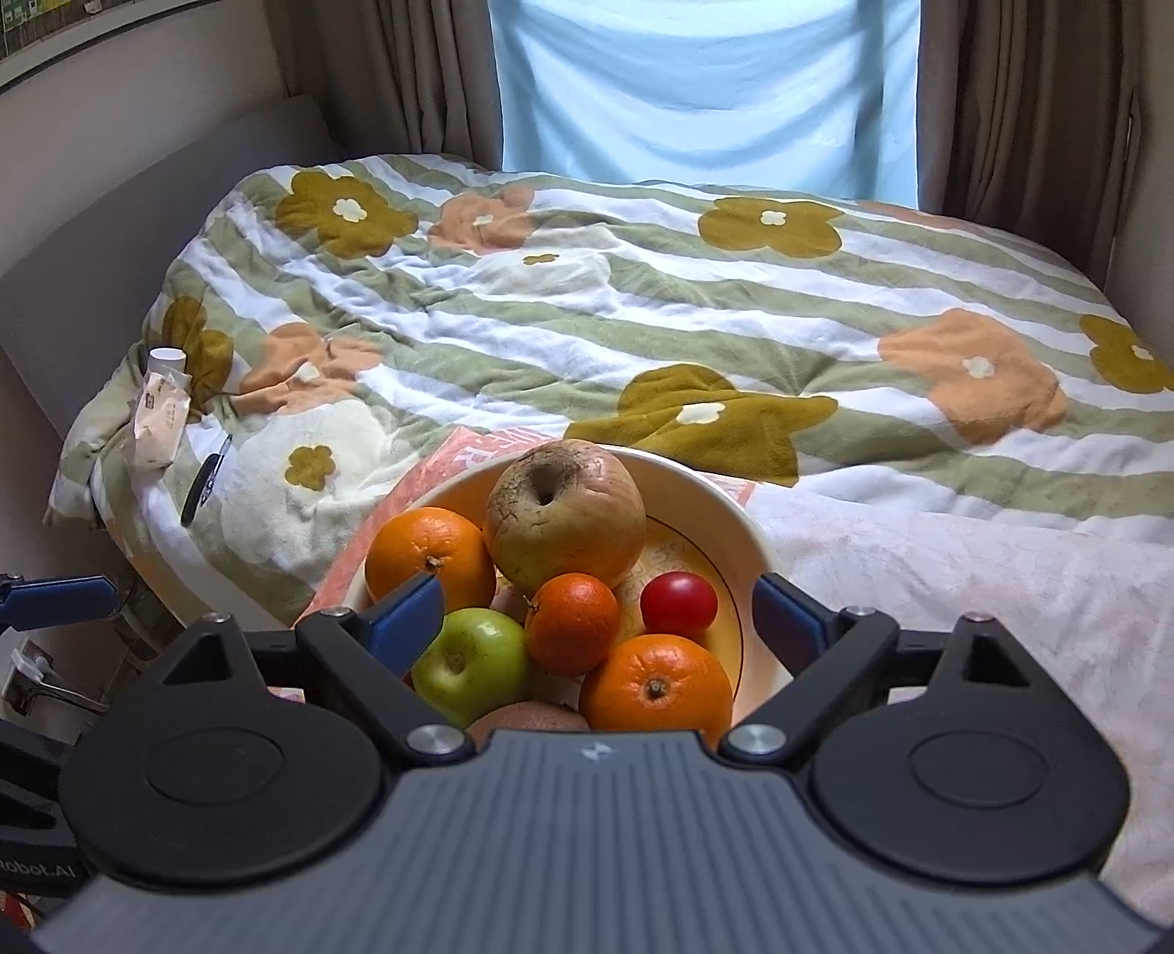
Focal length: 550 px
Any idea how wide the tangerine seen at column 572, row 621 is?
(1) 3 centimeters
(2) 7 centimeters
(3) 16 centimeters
1
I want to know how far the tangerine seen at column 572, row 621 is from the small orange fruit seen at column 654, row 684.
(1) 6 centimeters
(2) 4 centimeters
2
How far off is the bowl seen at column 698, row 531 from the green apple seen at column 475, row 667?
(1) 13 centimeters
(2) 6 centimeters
1
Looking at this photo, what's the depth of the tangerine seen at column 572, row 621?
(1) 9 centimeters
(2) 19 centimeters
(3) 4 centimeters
2
